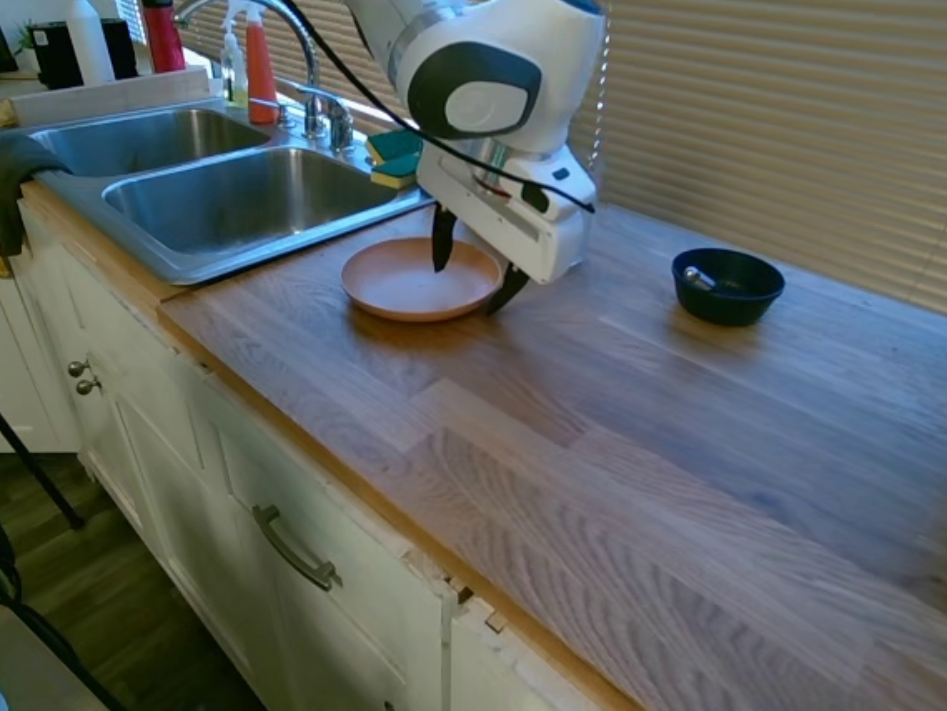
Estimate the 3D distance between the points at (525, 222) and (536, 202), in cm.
4.4
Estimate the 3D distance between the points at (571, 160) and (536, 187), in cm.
6.1
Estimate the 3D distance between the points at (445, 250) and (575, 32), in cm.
29.7
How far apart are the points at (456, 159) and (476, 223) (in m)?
0.07
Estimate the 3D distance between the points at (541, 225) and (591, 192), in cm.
5.5
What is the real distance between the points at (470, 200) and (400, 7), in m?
0.20
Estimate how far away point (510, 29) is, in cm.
49.7
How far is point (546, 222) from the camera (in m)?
0.60
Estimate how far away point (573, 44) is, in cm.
51.5
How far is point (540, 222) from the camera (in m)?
0.60
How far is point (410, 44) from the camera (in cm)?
50.3
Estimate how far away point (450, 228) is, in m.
0.72
